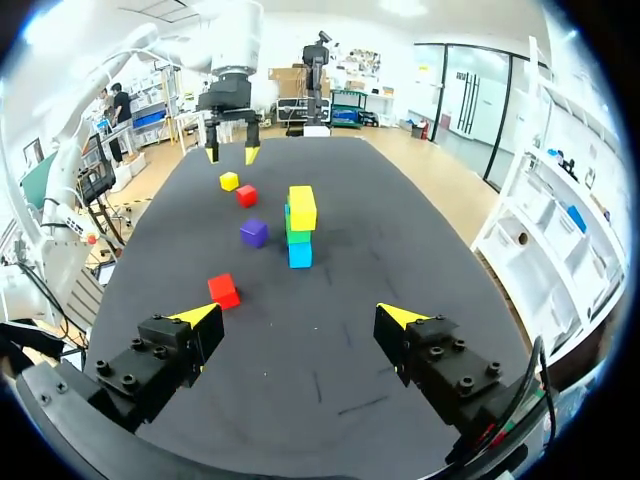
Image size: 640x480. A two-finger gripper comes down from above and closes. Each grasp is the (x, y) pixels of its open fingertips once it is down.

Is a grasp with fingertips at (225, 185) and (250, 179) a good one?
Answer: No

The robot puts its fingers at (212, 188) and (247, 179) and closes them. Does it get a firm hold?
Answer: Yes

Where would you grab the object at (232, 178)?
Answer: [[217, 187], [242, 181]]

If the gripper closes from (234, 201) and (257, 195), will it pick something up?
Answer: Yes

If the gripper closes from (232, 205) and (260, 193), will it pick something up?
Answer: Yes

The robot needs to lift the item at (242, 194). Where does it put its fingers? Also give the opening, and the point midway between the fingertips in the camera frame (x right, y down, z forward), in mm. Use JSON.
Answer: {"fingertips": [[236, 204], [258, 194]], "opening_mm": 52, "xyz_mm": [-118, -67, 409]}

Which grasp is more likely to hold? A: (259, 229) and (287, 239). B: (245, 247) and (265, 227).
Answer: B

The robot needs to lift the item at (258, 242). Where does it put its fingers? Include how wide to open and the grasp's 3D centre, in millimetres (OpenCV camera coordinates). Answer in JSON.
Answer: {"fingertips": [[235, 249], [270, 224]], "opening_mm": 76, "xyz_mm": [-84, 5, 332]}

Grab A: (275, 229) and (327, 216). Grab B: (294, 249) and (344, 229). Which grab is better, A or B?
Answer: A

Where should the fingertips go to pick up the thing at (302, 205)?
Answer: [[282, 219], [320, 218]]

